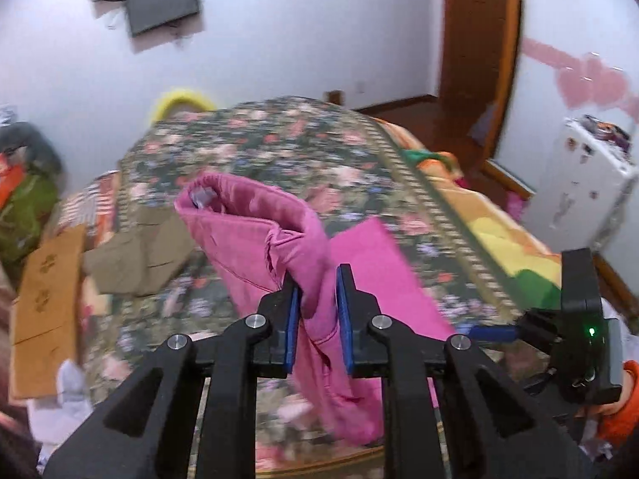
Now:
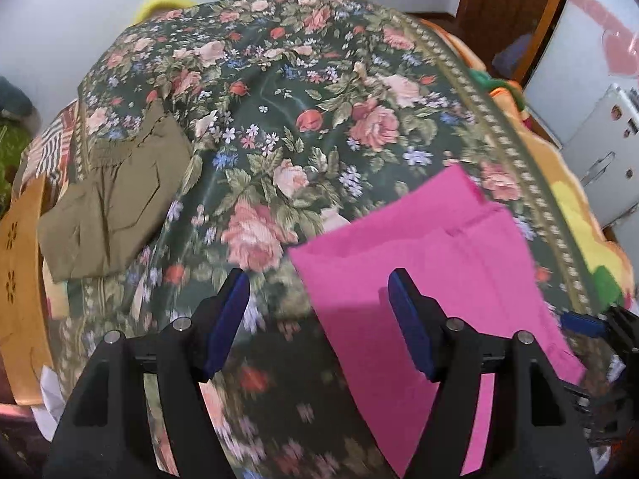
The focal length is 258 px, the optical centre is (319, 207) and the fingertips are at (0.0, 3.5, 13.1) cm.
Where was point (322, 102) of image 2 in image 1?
[292, 188]
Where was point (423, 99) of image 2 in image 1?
[361, 179]
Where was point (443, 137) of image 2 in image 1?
[371, 202]
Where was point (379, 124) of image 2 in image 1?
[328, 199]
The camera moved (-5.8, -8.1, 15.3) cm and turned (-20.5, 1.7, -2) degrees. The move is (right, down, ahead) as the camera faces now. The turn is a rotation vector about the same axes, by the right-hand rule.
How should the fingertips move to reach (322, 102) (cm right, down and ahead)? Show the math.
Match in image 1: (292, 188)
Lens distortion: small
Without the rotation = (292, 188) rotated by (20.5, -1.7, 2) degrees = (284, 87)
Shift in x = 284 - 322 = -38 px
Pixels from centre = 284 - 319 = -35 px
Depth = (focal length * move right - pixels from centre * move ahead) / shift = (258 * (-5.8) - (-35) * 15.3) / (-38) = (-1496.4 - (-535.5)) / (-38) = -960.9 / (-38) = 25.3 cm
Right of the camera: about 0.3 cm
Down from the camera: about -10.9 cm
From the fingertips = (right, down, depth) - fingertips = (0.3, -10.9, 25.3) - (0.0, 3.5, 13.1) = (0.3, -14.4, 12.2) cm
If I closed now, would that point be between the fingertips? no
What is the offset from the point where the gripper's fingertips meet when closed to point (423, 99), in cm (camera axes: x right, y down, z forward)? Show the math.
Match in image 1: (361, 179)
Lens distortion: too large to triangulate
Depth by eye: about 27.8 cm
Right of the camera: about 12.9 cm
Down from the camera: about -13.3 cm
From the fingertips = (right, down, depth) - fingertips = (12.9, -13.3, 27.8) - (0.0, 3.5, 13.1) = (12.9, -16.8, 14.7) cm
If I closed now, would that point be between the fingertips? no
